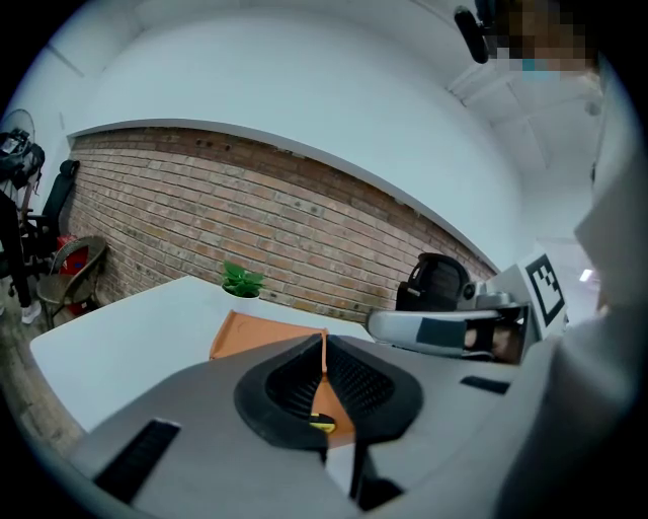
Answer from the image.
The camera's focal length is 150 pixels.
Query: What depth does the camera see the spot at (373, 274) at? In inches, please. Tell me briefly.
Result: From the lens, the spot at (373, 274) is about 33.1 in away.
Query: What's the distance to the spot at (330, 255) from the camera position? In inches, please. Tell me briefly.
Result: The estimated depth of the spot at (330, 255) from the camera is 30.6 in.
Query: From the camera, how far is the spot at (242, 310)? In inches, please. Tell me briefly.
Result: The spot at (242, 310) appears at a camera distance of 14.1 in.
